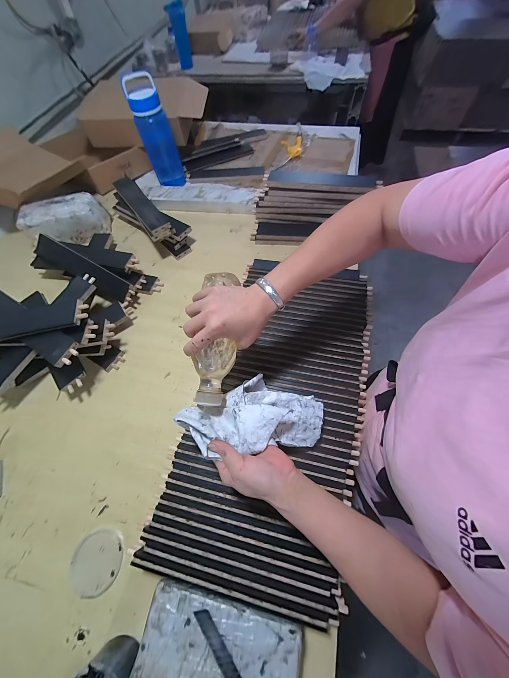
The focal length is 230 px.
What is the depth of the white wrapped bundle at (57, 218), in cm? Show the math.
Edge pixels: (19, 230), (109, 213)
Actual span: about 28.7 cm
Apparent span = sqrt((109 - 19)^2 + (230 - 213)^2) = 92 px
Depth = focal length * actual span / apparent span = 230 * 28.7 / 92 = 71.8 cm
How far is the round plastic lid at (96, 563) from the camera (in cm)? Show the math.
Edge pixels: (106, 528), (85, 598)
Actual span: about 12.4 cm
Apparent span = sqrt((106 - 85)^2 + (598 - 528)^2) = 73 px
Depth = focal length * actual span / apparent span = 230 * 12.4 / 73 = 39.1 cm
